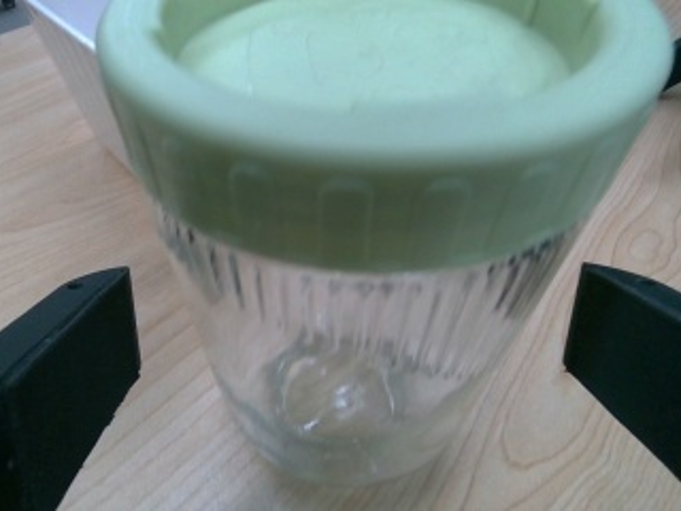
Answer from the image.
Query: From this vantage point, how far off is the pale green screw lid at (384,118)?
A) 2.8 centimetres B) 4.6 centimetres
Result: B) 4.6 centimetres
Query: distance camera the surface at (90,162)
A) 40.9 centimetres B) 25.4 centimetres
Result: B) 25.4 centimetres
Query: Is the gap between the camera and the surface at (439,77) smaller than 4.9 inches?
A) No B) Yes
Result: B) Yes
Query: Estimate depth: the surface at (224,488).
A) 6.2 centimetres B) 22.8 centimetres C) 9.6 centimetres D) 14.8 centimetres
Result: D) 14.8 centimetres
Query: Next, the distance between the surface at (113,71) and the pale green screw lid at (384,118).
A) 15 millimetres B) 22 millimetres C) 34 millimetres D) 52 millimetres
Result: C) 34 millimetres
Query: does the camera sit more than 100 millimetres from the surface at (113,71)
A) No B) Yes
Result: A) No
